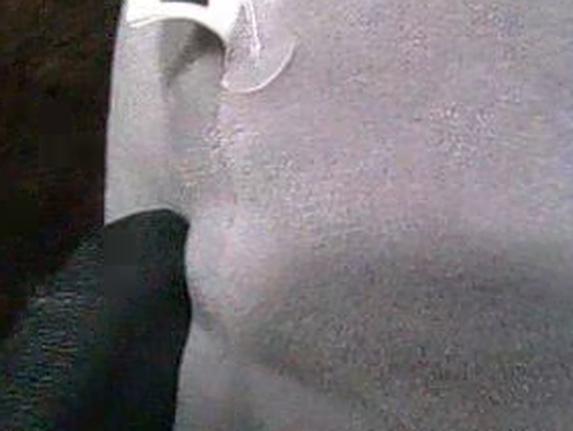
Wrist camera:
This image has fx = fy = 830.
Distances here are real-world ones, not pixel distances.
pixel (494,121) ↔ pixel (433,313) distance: 2 centimeters
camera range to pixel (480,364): 8 centimeters
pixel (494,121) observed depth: 9 centimeters
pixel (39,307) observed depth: 8 centimeters
